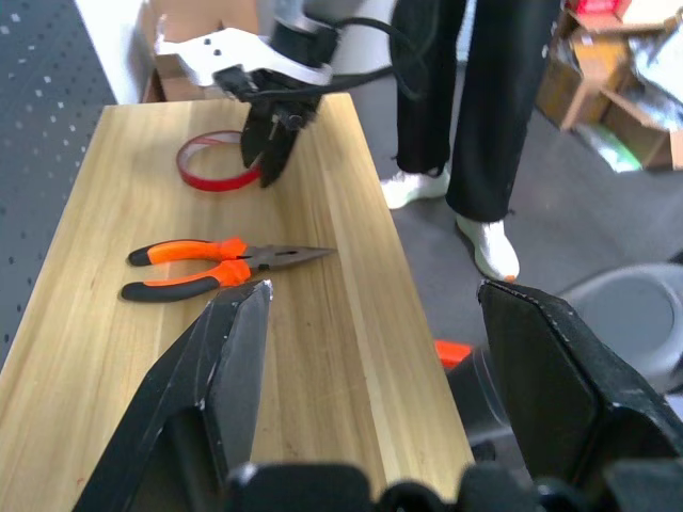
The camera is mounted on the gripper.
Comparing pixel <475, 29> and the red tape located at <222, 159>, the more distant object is pixel <475, 29>.
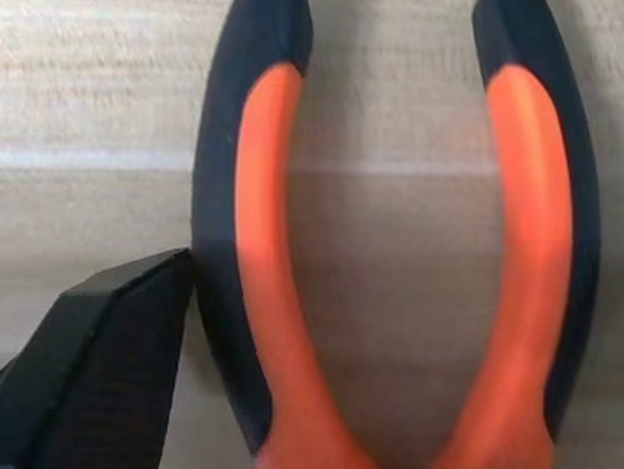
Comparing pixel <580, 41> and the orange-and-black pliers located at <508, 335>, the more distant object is pixel <580, 41>.
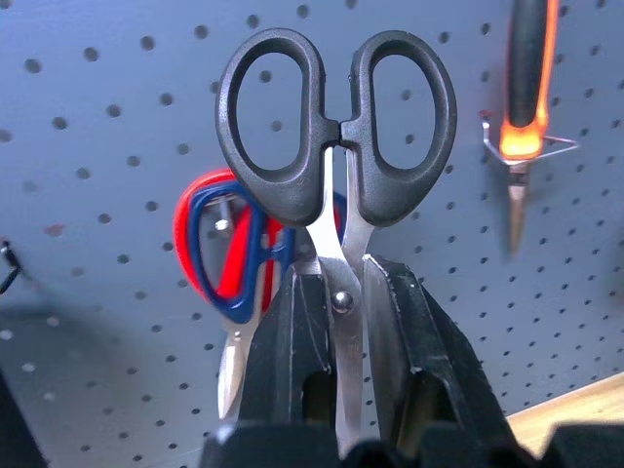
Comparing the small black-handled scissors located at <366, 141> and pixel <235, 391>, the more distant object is pixel <235, 391>.
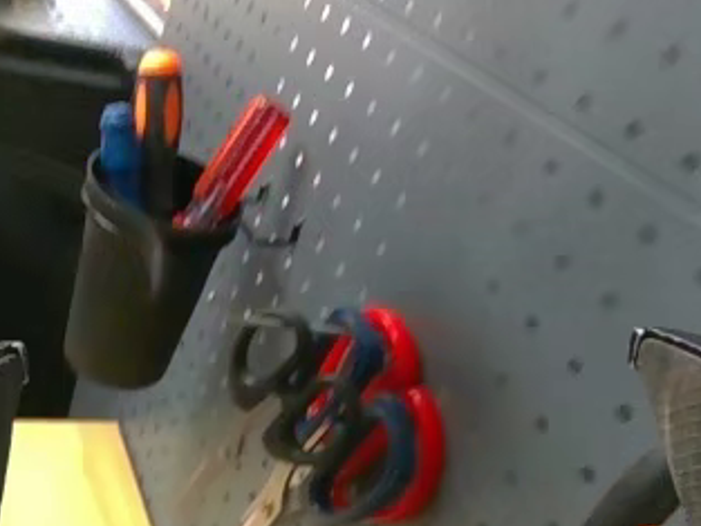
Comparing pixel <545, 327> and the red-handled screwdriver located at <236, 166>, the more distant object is the red-handled screwdriver located at <236, 166>.
